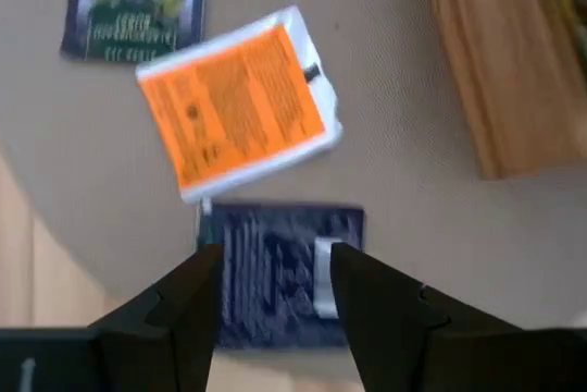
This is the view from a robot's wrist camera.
If a tape measure were stretched from the dark blue tea packet at (119, 31) to the white packet at (211, 88), which way would it unroll in the image, left or right? -> right
If the dark blue tea packet at (119, 31) were pushed directly away from the white packet at (211, 88), would it move to the left or right in the image? -> left
